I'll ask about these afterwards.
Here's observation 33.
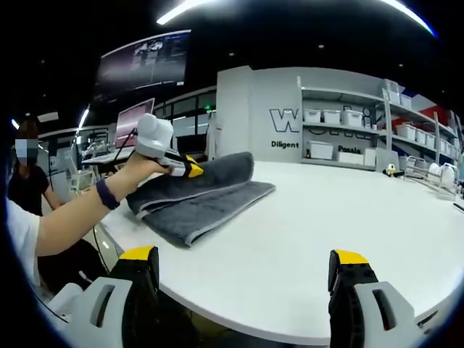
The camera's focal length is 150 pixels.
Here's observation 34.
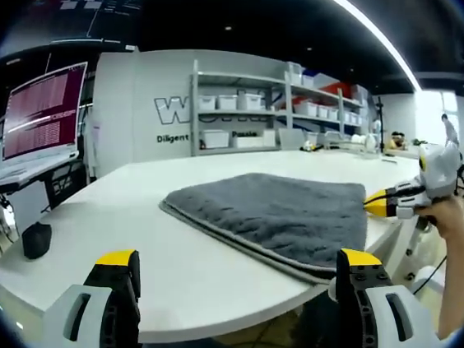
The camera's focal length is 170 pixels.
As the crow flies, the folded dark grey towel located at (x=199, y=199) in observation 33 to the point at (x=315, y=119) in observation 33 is 2.4 meters.
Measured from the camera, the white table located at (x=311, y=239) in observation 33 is 0.2 meters away.
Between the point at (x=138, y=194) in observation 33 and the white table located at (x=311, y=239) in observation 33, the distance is 0.3 meters.
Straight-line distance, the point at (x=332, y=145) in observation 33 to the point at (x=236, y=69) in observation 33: 2.4 meters.
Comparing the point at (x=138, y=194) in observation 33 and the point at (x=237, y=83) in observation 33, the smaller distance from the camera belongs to the point at (x=138, y=194) in observation 33.
